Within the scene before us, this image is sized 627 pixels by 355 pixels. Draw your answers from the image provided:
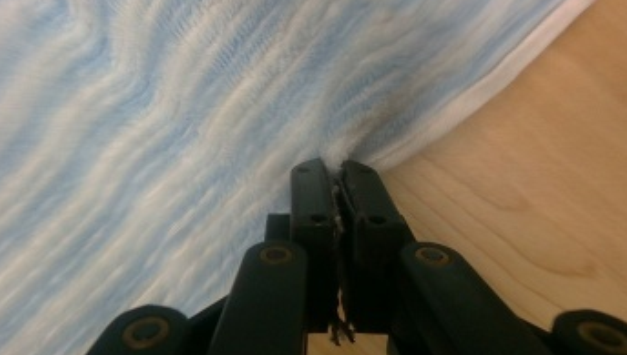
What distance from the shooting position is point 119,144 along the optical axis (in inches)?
4.85

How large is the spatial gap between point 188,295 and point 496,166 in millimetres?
113

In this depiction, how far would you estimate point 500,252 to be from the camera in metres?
0.142

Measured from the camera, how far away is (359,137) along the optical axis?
0.389 feet

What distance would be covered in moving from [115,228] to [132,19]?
6.6 cm

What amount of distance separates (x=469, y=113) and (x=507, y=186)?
31 millimetres

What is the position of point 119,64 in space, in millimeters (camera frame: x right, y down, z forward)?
(-56, -33, 110)

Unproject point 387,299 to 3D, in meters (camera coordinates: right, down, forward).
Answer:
(0.015, 0.025, 0.081)

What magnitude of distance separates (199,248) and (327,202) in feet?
0.159

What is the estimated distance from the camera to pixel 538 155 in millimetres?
143

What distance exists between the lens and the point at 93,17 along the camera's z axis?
0.389 ft

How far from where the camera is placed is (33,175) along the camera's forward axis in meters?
0.125

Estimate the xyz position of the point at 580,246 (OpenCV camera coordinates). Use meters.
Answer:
(0.094, 0.025, 0.145)

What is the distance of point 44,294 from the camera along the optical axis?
0.126 metres

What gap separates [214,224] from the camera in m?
0.115

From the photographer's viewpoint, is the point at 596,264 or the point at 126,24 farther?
the point at 596,264

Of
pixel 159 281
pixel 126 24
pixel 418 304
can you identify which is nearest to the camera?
pixel 418 304

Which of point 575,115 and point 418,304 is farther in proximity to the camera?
point 575,115

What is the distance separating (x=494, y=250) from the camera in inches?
5.57

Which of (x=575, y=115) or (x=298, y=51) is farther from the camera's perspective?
(x=575, y=115)

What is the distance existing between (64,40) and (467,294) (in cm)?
14.0

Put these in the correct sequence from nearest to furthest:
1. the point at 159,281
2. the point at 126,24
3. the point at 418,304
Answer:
the point at 418,304 < the point at 126,24 < the point at 159,281

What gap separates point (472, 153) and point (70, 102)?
138mm
